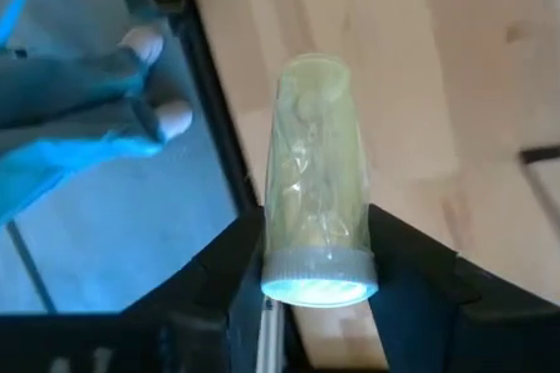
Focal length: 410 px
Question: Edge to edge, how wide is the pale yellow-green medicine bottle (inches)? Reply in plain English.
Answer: The physical width of the pale yellow-green medicine bottle comes out to 1.0 inches.

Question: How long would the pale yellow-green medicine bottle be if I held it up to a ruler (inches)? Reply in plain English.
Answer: At its longest, the pale yellow-green medicine bottle measures roughly 2.7 inches.

